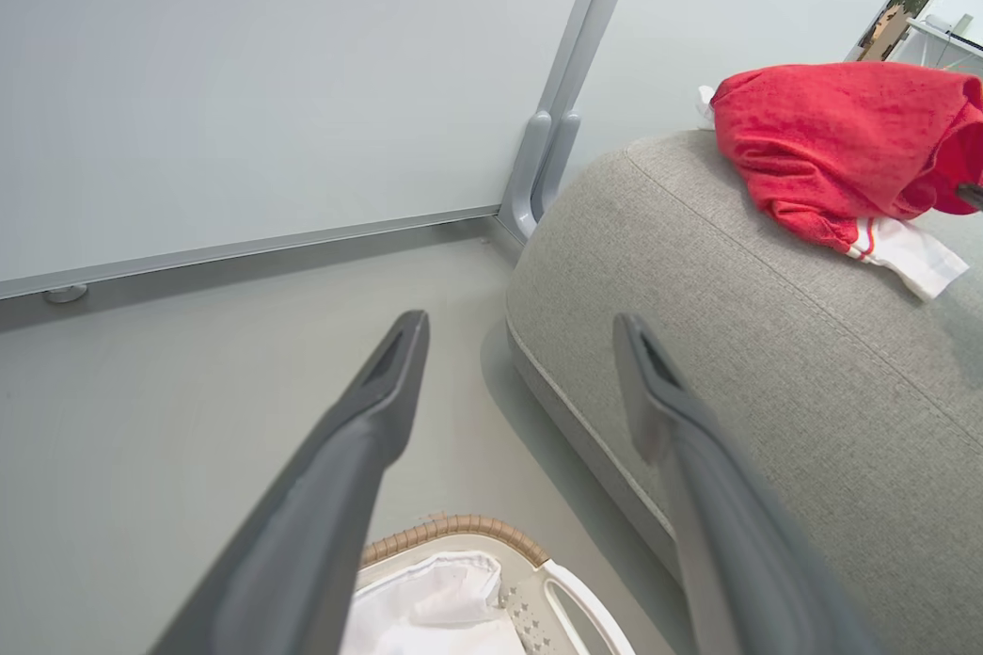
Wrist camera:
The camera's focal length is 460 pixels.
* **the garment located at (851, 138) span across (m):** 0.182
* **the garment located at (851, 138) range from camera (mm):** 310
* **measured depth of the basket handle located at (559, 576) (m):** 0.291
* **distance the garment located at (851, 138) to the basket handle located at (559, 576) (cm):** 35.4
